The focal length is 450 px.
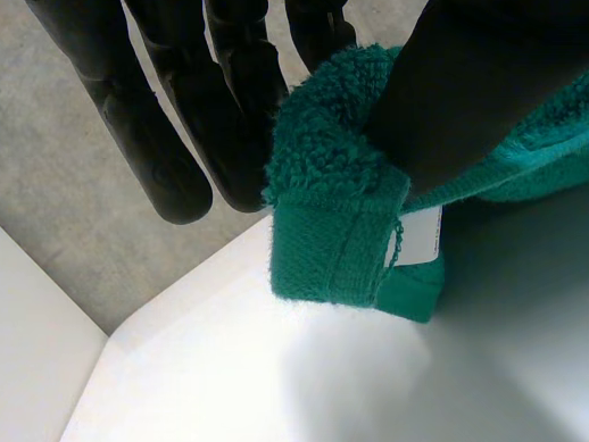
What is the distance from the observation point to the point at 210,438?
29.5 cm

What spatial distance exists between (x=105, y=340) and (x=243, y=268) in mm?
265

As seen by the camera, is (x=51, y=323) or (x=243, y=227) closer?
(x=51, y=323)

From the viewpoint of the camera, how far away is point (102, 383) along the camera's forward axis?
0.513 metres

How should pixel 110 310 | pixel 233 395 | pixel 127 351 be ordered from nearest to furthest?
1. pixel 233 395
2. pixel 127 351
3. pixel 110 310

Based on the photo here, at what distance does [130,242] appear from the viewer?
0.653 metres

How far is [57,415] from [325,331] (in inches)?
13.36

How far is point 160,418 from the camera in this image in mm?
359

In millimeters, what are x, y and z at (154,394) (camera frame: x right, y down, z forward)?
(-127, 158, 405)

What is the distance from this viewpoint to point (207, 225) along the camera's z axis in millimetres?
665

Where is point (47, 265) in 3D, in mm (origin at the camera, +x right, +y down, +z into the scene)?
(-354, 63, 641)

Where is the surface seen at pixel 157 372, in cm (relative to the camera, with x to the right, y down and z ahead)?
(-13.6, 15.0, 44.4)

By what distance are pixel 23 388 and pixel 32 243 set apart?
23.9cm

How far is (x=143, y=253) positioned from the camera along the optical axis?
66.0 cm

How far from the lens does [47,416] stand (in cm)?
46.0

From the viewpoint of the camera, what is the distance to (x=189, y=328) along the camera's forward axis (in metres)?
0.485

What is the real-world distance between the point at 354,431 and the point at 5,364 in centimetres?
40.8

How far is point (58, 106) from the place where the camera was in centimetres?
59.3

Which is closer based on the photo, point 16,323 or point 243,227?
point 16,323

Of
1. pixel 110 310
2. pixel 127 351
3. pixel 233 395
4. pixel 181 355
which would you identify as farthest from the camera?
pixel 110 310

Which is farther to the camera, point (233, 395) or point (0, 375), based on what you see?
point (0, 375)

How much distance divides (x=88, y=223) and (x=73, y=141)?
116mm

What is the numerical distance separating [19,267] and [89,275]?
0.303ft
